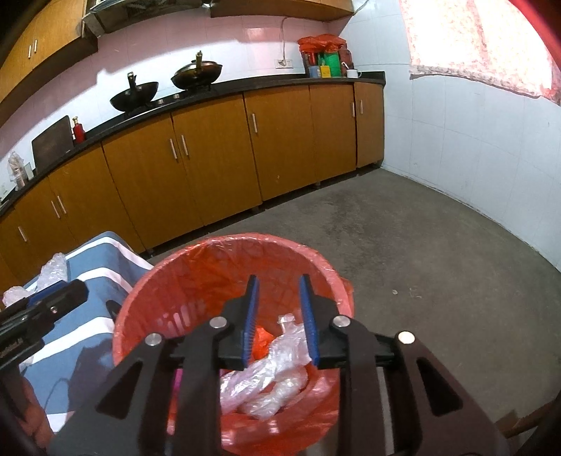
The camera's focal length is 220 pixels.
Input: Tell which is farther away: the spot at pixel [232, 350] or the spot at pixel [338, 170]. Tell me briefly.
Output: I think the spot at pixel [338, 170].
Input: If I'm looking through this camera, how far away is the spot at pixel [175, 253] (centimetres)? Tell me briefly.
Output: Maybe 29.7 cm.
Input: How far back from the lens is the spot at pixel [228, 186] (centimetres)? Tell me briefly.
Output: It's roughly 114.4 cm from the lens.
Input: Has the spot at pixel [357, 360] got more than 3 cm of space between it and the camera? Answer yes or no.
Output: yes
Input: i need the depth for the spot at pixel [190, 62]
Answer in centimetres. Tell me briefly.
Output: I'd say 109.5 cm.
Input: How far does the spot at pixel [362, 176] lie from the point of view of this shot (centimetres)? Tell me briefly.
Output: The depth is 158.6 cm.
